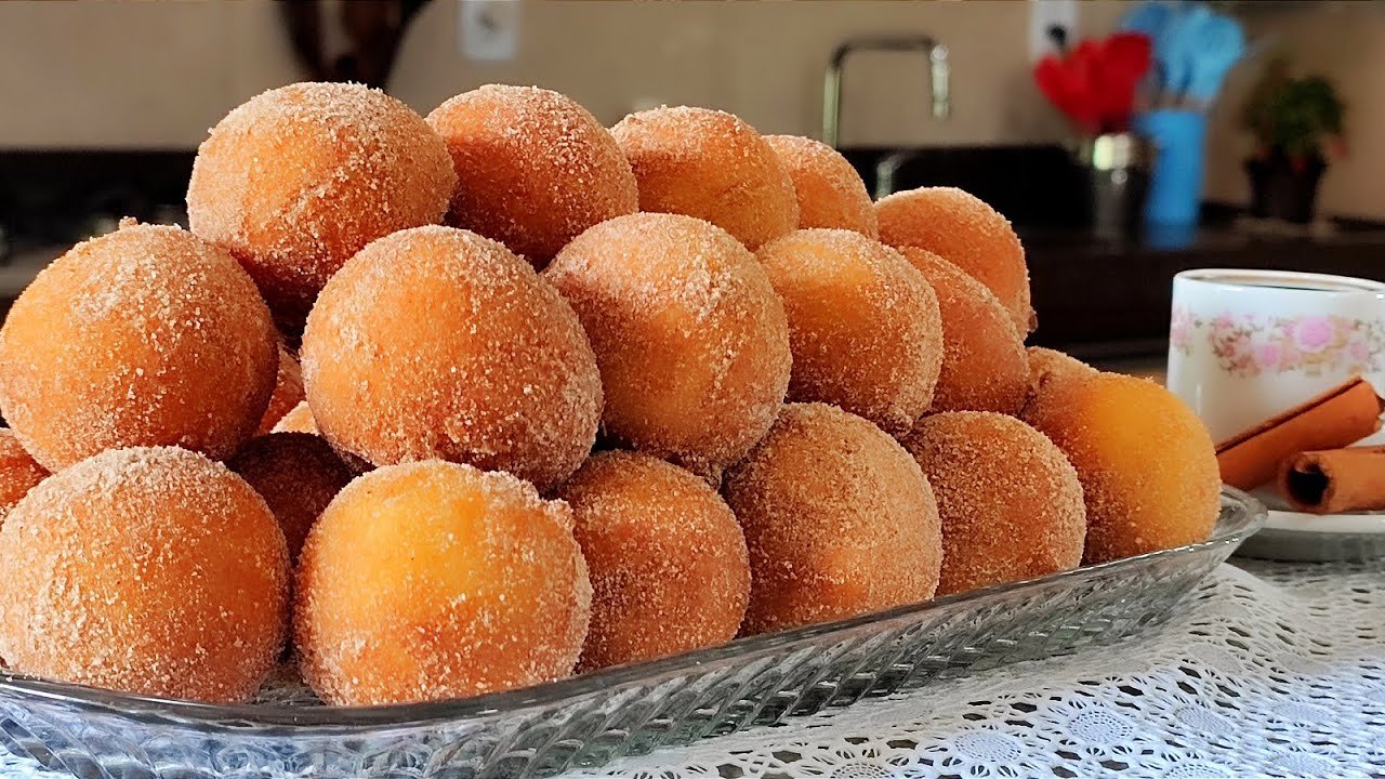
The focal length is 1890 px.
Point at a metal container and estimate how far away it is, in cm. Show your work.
Location: (1116, 182)
Endpoints: (1113, 240), (1117, 133)
Span in the image = √((1117 − 1113)² + (240 − 133)²) = 107 px
Actual span ≈ 13.1 cm
Depth = focal length × actual span ÷ span in the image = 1890 × 13.1 ÷ 107 = 231.4 cm
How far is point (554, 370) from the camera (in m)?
1.075
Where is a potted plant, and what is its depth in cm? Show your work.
Location: (1290, 141)
Endpoints: (1281, 218), (1287, 62)
Span in the image = √((1287 − 1281)² + (218 − 62)²) = 156 px
Actual span ≈ 19.8 cm
Depth = focal length × actual span ÷ span in the image = 1890 × 19.8 ÷ 156 = 239.9 cm
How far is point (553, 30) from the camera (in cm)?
223.1
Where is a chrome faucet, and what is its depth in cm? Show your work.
Location: (884, 44)
Endpoints: (822, 93), (946, 55)
Span in the image = √((946 − 822)² + (93 − 55)²) = 130 px
Actual span ≈ 16.0 cm
Depth = focal length × actual span ÷ span in the image = 1890 × 16.0 ÷ 130 = 232.6 cm
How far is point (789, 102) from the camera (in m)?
2.361
